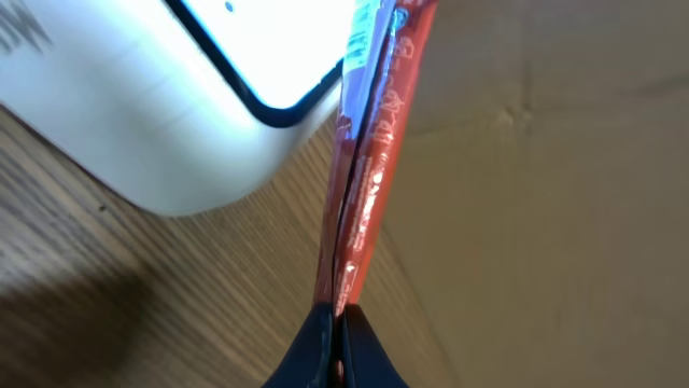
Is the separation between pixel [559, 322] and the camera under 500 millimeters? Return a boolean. True
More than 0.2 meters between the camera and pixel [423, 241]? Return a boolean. True
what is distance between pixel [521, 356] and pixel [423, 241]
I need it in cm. Somewhere around 16.3 centimeters.
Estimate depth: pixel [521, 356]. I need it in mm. That's 341 millimeters.
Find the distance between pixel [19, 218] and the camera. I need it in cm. I'd say 10.7 centimeters.
